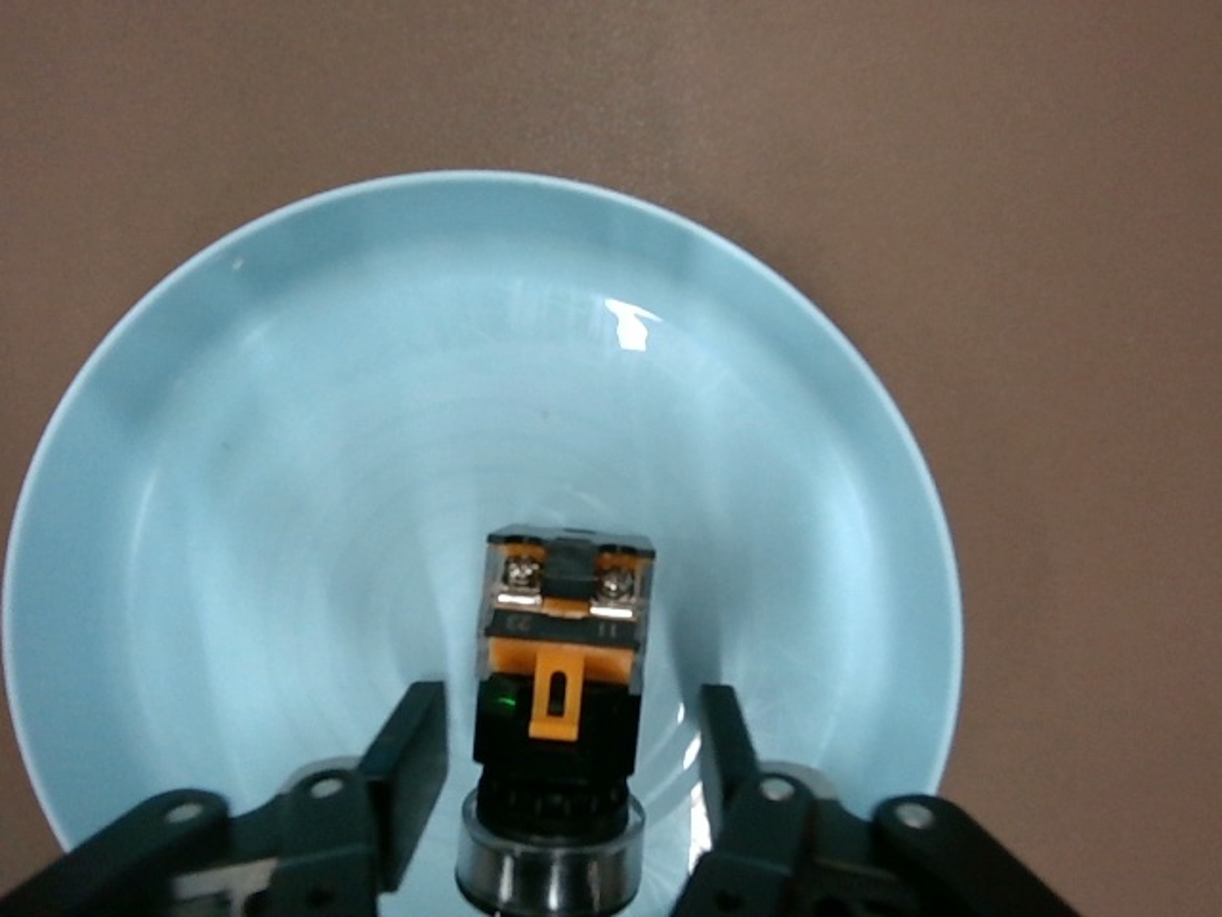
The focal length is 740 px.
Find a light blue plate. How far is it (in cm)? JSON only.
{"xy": [413, 363], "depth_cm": 14.9}
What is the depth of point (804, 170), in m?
0.150
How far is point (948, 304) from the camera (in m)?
0.154
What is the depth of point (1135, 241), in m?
0.152
